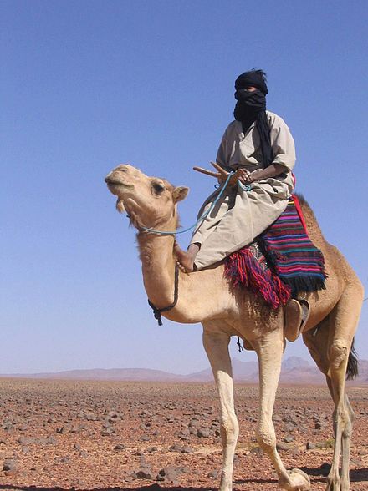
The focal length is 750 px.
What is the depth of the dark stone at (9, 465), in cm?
821.9
